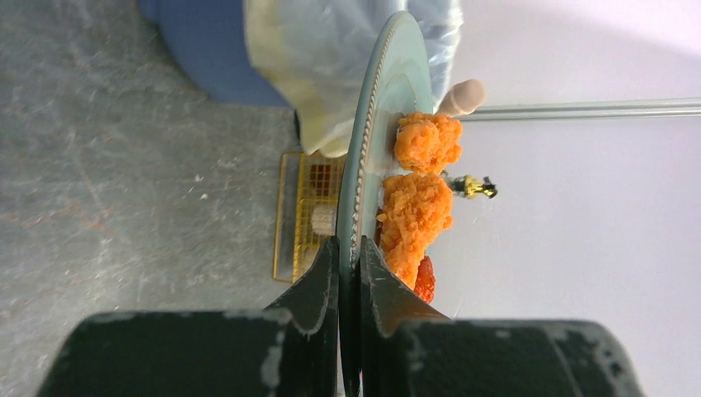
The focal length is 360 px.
- Does the spot at 502,294 lie beyond 110 cm of the camera? True or false?
- false
- Say which is more distant from the camera: the spot at 358,287 or the spot at 617,174.
- the spot at 617,174
- Is the gap between the camera and the spot at 109,244 smaller than 70 cm? True or false?
- true
- Work out how far the spot at 548,95 is from the camera's viewpoint. I need it in cm.
- 79.4 cm
- What's the distance from my viewpoint to the spot at 519,107? I need it in cm.
- 85.5 cm
